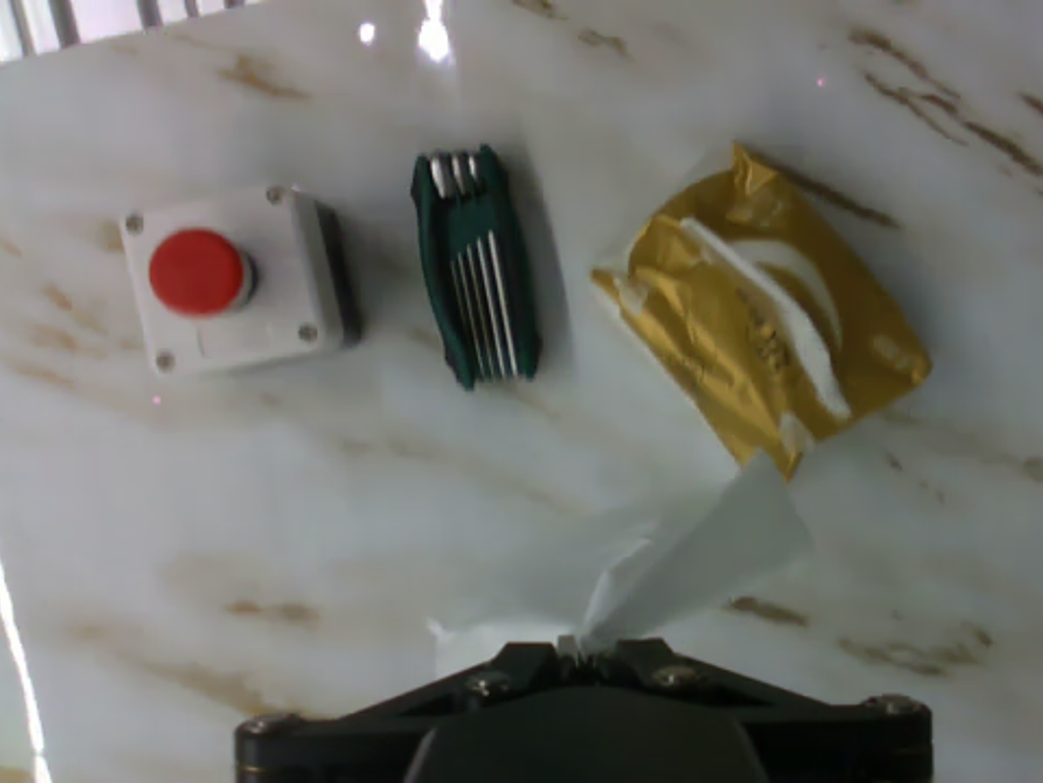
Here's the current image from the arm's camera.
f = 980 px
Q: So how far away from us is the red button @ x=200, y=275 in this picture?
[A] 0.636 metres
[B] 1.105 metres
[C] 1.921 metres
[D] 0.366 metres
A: D
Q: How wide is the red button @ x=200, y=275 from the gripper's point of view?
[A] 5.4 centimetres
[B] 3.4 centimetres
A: B
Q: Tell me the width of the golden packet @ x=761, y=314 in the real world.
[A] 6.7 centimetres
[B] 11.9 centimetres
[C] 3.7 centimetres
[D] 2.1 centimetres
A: B
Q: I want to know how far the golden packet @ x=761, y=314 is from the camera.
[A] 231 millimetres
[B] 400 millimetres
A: B
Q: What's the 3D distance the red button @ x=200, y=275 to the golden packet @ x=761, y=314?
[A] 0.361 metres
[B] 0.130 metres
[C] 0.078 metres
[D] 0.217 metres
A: D
